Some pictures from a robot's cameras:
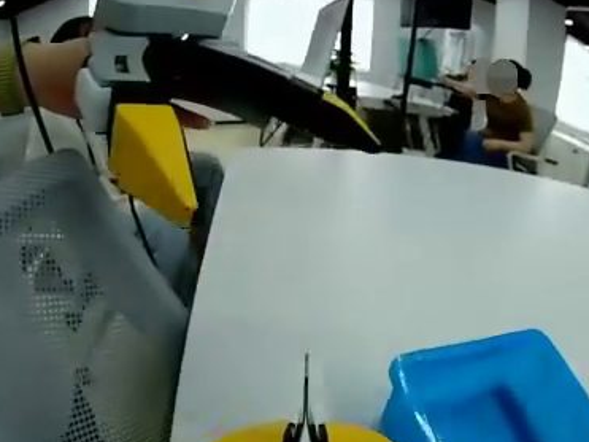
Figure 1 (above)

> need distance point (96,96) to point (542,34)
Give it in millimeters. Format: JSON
{"result_mm": 4330}
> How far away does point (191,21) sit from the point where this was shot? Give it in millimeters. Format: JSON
{"result_mm": 162}
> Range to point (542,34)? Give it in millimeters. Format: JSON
{"result_mm": 2573}
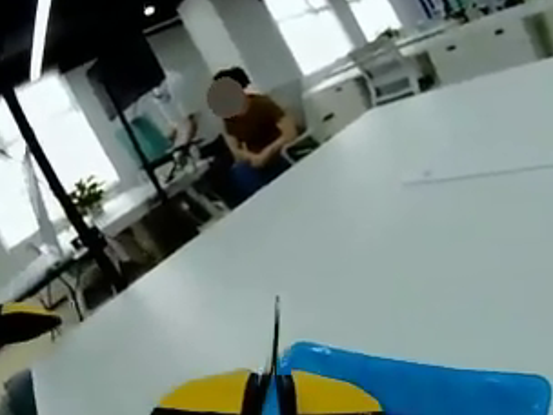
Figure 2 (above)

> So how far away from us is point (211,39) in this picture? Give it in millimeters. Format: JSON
{"result_mm": 3955}
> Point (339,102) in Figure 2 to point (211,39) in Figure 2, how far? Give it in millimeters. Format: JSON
{"result_mm": 1729}
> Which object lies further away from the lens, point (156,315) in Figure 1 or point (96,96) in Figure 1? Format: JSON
{"result": "point (156,315) in Figure 1"}
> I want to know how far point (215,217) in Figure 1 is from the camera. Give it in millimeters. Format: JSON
{"result_mm": 392}
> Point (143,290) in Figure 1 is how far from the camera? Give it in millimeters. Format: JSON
{"result_mm": 219}
